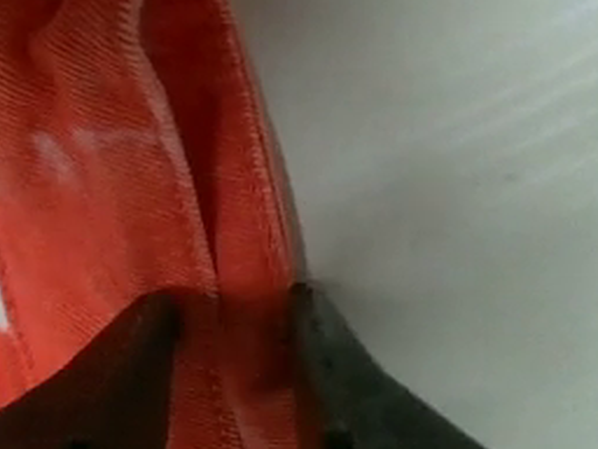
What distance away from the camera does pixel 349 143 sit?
144 mm

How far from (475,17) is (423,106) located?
1.5cm

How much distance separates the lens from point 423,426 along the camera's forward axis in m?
0.091

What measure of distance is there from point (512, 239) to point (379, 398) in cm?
5.3

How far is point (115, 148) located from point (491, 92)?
0.181ft

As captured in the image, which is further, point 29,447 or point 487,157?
point 487,157

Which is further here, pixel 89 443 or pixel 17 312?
pixel 17 312

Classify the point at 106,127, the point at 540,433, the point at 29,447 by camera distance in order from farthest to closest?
the point at 540,433 → the point at 106,127 → the point at 29,447

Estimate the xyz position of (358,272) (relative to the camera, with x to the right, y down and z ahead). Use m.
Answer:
(0.010, 0.008, 0.151)

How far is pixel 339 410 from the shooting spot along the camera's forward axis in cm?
9.5

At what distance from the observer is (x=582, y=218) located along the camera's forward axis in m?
0.138

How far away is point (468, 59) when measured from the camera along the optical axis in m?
0.134

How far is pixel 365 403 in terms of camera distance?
9.7 centimetres

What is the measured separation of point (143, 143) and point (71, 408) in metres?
0.048

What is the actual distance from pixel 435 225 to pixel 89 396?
0.066m

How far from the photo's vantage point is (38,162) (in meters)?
0.135

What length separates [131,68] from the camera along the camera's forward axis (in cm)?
12.7

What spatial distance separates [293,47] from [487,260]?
0.146ft

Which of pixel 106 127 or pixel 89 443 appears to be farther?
pixel 106 127

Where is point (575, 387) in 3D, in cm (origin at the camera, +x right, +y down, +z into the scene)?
(4.4, 2.5, 14.8)

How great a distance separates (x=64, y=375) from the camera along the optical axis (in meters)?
0.106

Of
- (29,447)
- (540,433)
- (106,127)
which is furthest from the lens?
(540,433)

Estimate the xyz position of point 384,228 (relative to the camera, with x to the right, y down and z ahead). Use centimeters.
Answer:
(1.3, 0.0, 14.7)
